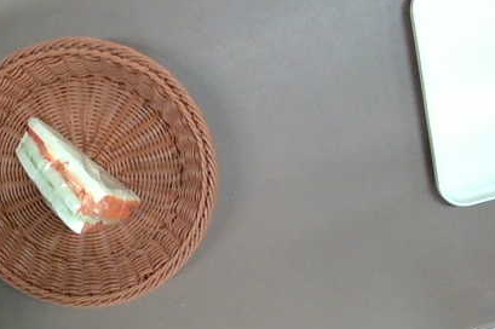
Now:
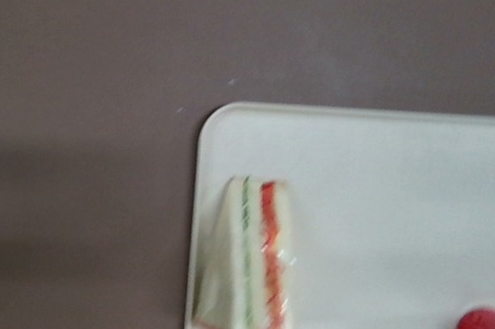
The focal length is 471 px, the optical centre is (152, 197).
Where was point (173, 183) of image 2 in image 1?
[396, 53]
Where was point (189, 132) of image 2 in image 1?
[399, 12]
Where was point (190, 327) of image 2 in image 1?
[435, 158]
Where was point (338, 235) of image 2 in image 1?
out of view
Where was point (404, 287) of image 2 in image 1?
out of view
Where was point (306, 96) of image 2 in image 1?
out of view
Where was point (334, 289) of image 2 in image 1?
out of view
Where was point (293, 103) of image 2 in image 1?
out of view
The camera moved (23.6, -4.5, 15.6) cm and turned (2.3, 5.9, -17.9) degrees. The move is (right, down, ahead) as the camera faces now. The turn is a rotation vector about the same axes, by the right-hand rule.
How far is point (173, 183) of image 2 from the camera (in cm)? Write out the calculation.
Match in image 1: (396, 53)
Lens distortion: small
Corrected for the turn = (396, 53) rotated by (-2.3, -5.9, 17.9) degrees = (364, 149)
Parallax in x = 364 - 173 = 191 px
Pixels from centre = 364 - 152 = 212 px
Depth = (focal length × move right - pixels from centre × move ahead) / parallax = (471 × 23.6 - 212 × 15.6) / 191 = (11115.6 - 3307.2) / 191 = 7808.4 / 191 = 40.9 cm
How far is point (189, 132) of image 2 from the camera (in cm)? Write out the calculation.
Match in image 1: (399, 12)
Lens distortion: small
Corrected for the turn = (399, 12) rotated by (-2.3, -5.9, 17.9) degrees = (377, 114)
Parallax in x = 377 - 189 = 188 px
Pixels from centre = 377 - 152 = 225 px
Depth = (focal length × move right - pixels from centre × move ahead) / parallax = (471 × 23.6 - 225 × 15.6) / 188 = (11115.6 - 3510) / 188 = 7605.6 / 188 = 40.5 cm
